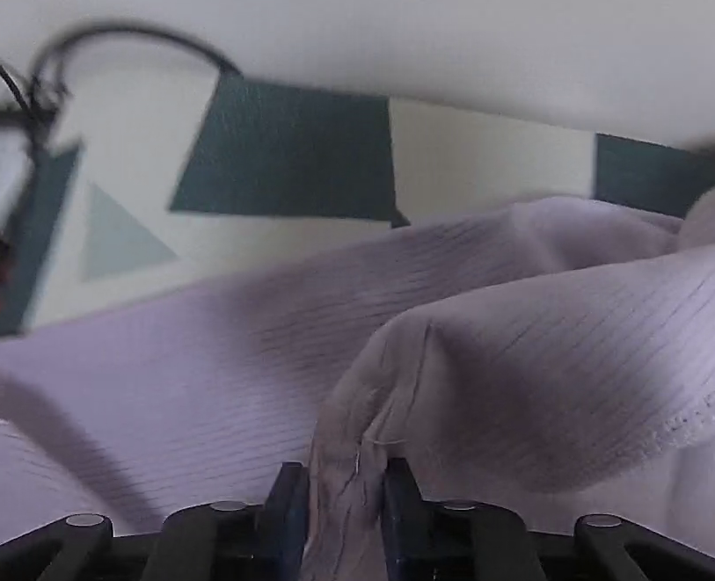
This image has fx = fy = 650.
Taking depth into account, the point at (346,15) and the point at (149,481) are 21.9 cm apart.
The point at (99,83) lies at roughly 34.1 cm from the camera.
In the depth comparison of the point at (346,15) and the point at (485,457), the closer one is the point at (485,457).
